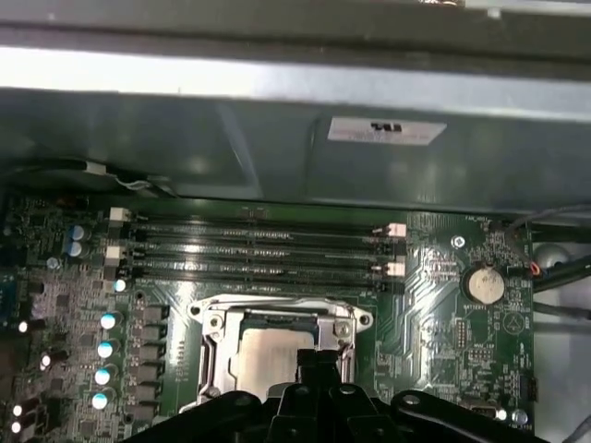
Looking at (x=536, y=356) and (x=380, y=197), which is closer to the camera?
(x=380, y=197)

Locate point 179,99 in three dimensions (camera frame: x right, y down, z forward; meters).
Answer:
(-0.020, -0.022, 0.064)

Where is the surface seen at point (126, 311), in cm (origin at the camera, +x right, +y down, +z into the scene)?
(-9.2, 4.8, 20.2)

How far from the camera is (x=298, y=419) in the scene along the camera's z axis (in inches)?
3.62

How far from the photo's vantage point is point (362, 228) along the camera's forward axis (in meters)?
0.206

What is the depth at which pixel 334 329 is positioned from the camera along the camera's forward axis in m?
0.196

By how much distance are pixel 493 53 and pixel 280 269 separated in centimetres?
15.8

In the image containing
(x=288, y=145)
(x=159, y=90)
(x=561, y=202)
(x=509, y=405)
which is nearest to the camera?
(x=159, y=90)

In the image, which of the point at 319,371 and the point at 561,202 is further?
the point at 561,202

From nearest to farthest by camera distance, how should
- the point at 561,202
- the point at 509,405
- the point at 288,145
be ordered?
the point at 288,145 → the point at 561,202 → the point at 509,405

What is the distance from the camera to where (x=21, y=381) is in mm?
197

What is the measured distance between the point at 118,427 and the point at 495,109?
22.6cm

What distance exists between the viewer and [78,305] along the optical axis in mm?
202

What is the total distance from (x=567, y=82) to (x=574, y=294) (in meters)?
0.215

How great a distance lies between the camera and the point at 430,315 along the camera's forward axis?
0.670 feet

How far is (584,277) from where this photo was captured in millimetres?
216

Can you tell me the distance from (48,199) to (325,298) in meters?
0.168

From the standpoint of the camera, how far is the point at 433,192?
17.0cm

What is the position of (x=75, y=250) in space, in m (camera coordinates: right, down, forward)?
(-0.118, 0.014, 0.197)

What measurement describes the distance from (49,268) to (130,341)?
0.063 m

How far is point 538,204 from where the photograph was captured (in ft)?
0.612

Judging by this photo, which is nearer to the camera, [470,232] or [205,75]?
[205,75]
